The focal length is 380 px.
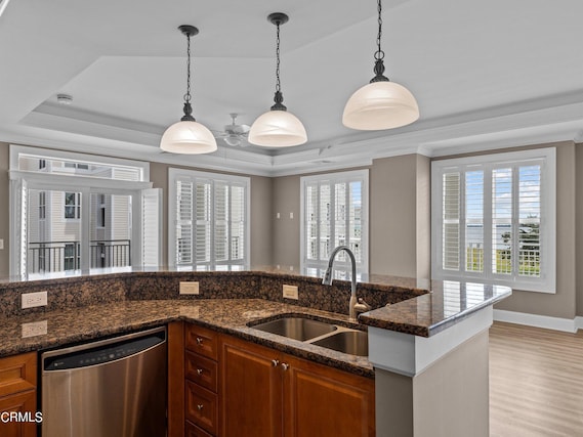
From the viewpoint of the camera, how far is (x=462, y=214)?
5.71 m

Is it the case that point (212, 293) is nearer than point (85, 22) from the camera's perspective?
No

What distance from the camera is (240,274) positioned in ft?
8.81

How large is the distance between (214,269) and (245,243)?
4789mm

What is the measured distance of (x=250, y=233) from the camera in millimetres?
7613

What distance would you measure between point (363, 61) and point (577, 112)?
261cm

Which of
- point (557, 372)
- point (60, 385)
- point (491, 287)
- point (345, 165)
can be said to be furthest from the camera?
point (345, 165)

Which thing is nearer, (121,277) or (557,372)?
(121,277)

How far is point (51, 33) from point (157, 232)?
12.8 ft

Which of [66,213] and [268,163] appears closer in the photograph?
[66,213]

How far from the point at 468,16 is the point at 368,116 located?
4.24 feet

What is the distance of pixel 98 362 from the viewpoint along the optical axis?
1784 mm

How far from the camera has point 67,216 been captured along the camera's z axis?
18.2ft

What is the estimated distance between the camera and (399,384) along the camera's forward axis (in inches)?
51.2

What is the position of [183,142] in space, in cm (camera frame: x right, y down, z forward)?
(-66, -47, 233)

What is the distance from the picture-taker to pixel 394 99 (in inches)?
67.3

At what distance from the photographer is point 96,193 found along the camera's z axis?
5254 millimetres

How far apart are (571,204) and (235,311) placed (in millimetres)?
4700

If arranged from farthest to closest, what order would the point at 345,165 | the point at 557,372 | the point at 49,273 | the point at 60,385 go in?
the point at 345,165 → the point at 557,372 → the point at 49,273 → the point at 60,385

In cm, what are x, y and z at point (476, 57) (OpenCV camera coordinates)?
(156, -135, 327)

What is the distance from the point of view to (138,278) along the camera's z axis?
8.42 ft

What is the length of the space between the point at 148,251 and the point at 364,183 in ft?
12.1

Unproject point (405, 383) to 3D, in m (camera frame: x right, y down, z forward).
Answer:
(0.38, 0.55, 1.29)
